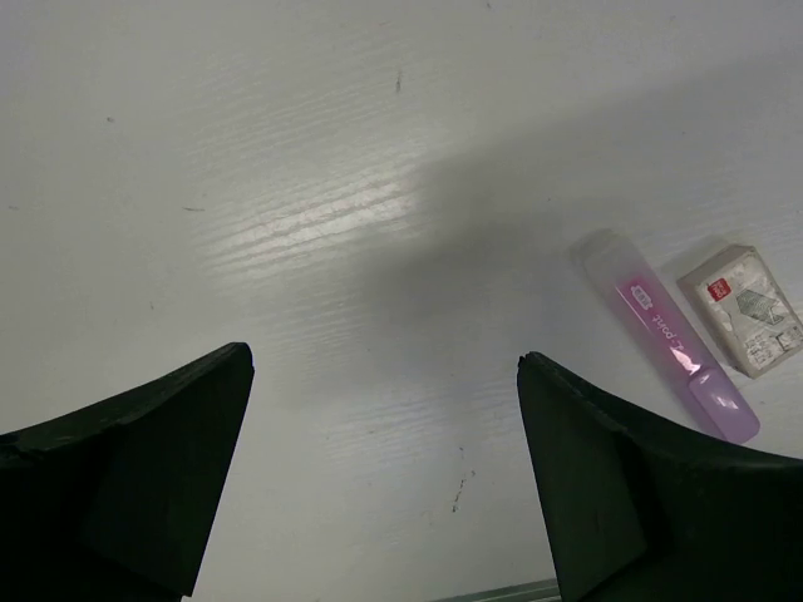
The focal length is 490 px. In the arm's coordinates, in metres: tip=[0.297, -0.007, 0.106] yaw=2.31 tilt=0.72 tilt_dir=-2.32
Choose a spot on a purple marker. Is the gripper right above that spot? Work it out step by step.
Purple marker: pixel (617, 270)
Where the gripper would land: (404, 307)
Offset right in the picture ~ 0.100 m
Offset up in the picture ~ 0.020 m
Picture right, in the arm's axes = (cos(yaw), sin(yaw)) = (cos(2.31), sin(2.31)) = (-0.674, 0.739)
Picture up, in the arm's axes = (-sin(yaw), cos(yaw)) = (-0.739, -0.674)
Move = offset right * picture right + offset up * picture up = 0.100 * (-0.674, 0.739) + 0.020 * (-0.739, -0.674) = (-0.082, 0.060) m
New position = tip + move = (0.297, -0.007) + (-0.082, 0.060) = (0.215, 0.053) m
Distance to move = sqrt((-0.082)**2 + 0.060**2) = 0.102 m
Lined up (within 0.02 m)? 0.102 >= 0.02, so no
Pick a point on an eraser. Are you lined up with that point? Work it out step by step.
Eraser: pixel (734, 294)
Where the gripper would land: (404, 307)
Offset right in the picture ~ 0.147 m
Offset up in the picture ~ 0.010 m
Picture right, in the arm's axes = (cos(yaw), sin(yaw)) = (cos(2.31), sin(2.31)) = (-0.674, 0.739)
Picture up, in the arm's axes = (-sin(yaw), cos(yaw)) = (-0.739, -0.674)
Move = offset right * picture right + offset up * picture up = 0.147 * (-0.674, 0.739) + 0.010 * (-0.739, -0.674) = (-0.106, 0.102) m
New position = tip + move = (0.297, -0.007) + (-0.106, 0.102) = (0.191, 0.095) m
Distance to move = sqrt((-0.106)**2 + 0.102**2) = 0.147 m
Lined up (within 0.02 m)? 0.147 >= 0.02, so no
